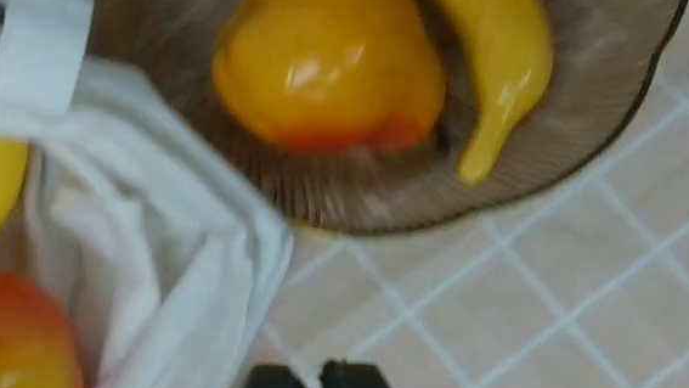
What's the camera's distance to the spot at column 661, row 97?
0.45 m.
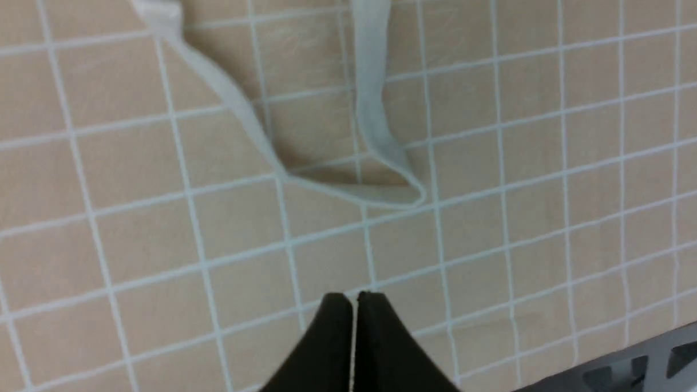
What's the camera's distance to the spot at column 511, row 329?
0.35 m.
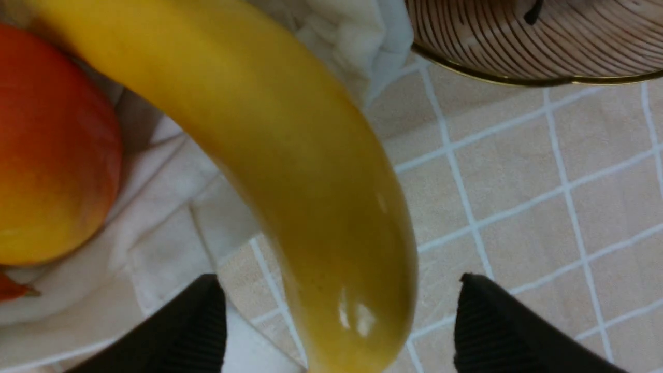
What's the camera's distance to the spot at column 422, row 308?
0.22 m.
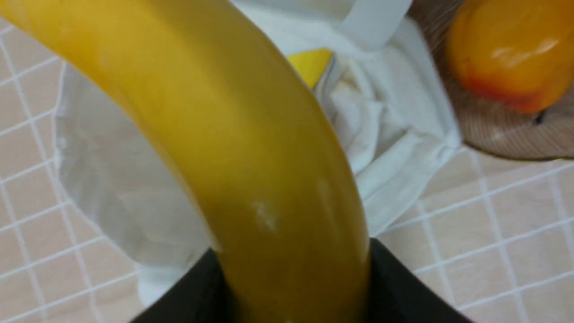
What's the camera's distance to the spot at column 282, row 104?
0.07 m.
